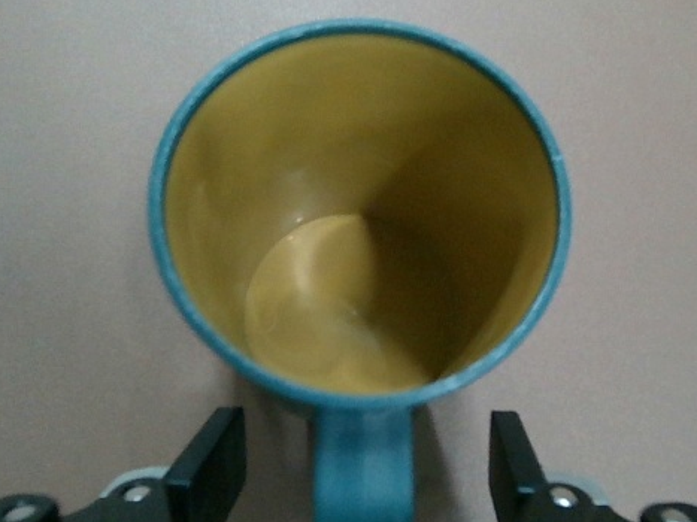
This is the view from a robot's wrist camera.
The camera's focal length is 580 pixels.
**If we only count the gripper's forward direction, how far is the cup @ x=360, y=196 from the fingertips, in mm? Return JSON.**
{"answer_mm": 39}

